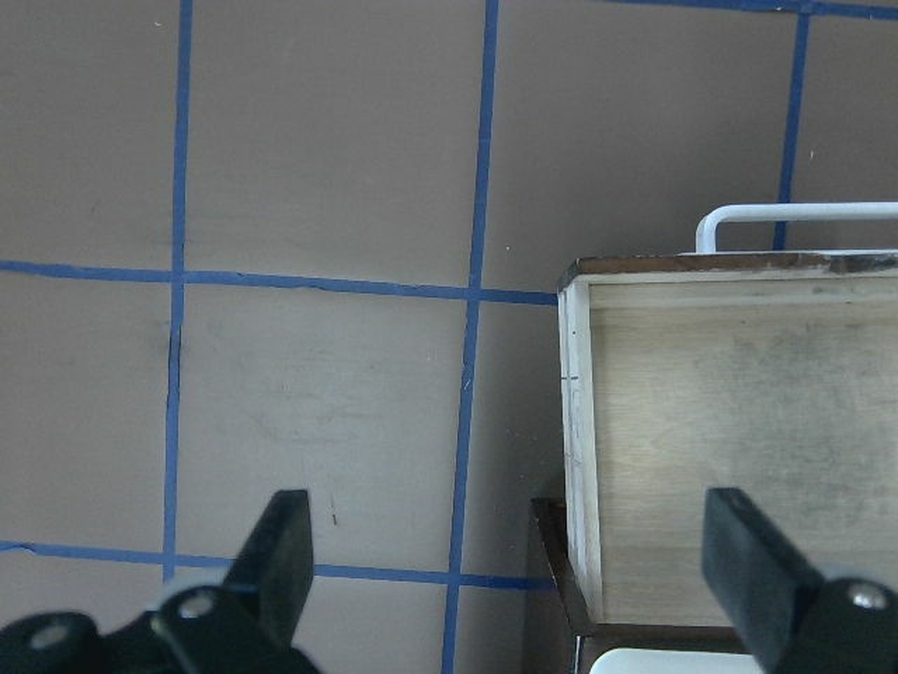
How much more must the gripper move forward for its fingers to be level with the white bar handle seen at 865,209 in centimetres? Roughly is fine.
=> 26
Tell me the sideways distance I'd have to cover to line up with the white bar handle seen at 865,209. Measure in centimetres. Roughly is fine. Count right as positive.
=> 23
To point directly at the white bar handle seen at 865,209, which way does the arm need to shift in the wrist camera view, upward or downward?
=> up
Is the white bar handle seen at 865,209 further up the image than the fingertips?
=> yes
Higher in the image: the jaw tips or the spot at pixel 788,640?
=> the jaw tips
